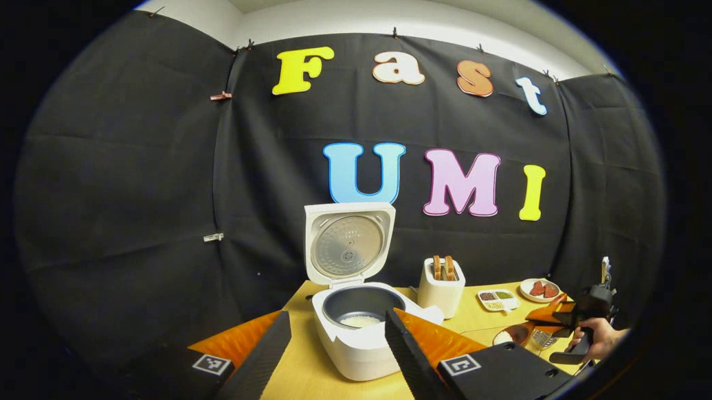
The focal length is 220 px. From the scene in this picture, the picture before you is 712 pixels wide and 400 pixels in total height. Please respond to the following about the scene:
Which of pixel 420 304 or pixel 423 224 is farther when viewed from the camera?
pixel 423 224

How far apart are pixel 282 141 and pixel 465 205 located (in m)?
0.819

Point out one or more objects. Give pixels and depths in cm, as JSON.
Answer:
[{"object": "rice cooker", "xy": [361, 333], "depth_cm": 32.8}, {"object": "divided dish", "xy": [497, 299], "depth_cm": 61.7}, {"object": "toaster", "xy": [440, 284], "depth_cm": 56.1}]

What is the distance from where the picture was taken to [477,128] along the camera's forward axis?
31.40 inches

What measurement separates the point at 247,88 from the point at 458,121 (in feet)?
3.178

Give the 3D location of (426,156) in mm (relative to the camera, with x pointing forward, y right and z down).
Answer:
(842, 286, -203)

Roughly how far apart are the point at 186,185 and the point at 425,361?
0.929 meters

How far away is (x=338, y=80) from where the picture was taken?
82.7 cm

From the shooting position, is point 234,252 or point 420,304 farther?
point 234,252

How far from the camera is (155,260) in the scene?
19.29 inches

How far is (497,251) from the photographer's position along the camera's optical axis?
797 millimetres

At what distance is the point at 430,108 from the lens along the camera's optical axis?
82.8cm

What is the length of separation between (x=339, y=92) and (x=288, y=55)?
1.242ft

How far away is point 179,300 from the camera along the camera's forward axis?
1.789ft

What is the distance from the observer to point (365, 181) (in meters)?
0.875

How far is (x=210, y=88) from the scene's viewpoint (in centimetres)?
74.0

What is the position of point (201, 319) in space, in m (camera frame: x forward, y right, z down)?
(0.619, -0.639, 0.564)

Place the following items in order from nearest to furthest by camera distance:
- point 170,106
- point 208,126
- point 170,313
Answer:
point 170,313
point 170,106
point 208,126
